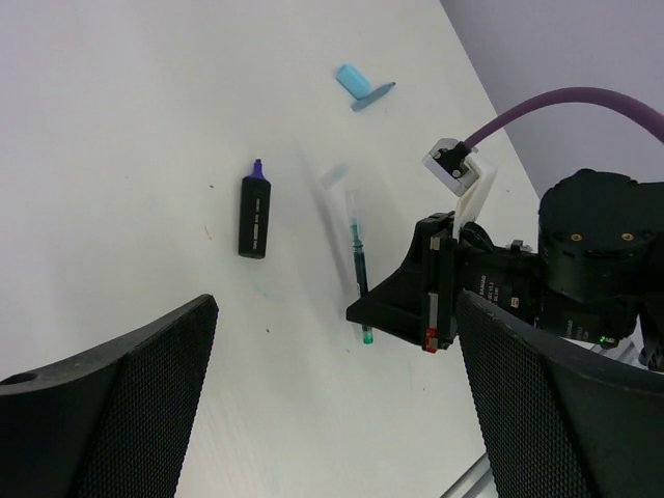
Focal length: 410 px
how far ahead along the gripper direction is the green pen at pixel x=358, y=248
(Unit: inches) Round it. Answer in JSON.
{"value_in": 7}

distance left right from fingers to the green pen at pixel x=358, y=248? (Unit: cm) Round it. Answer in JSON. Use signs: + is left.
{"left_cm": -2}

